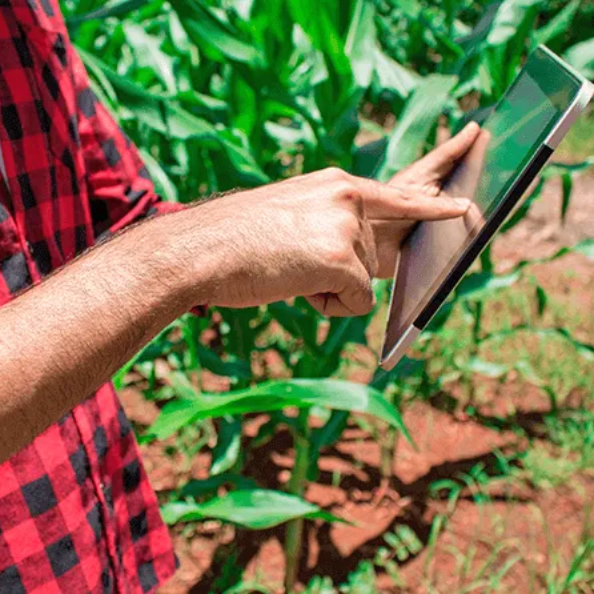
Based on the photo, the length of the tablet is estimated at 23.4 centimeters.
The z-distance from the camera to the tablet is 87.2 centimeters.
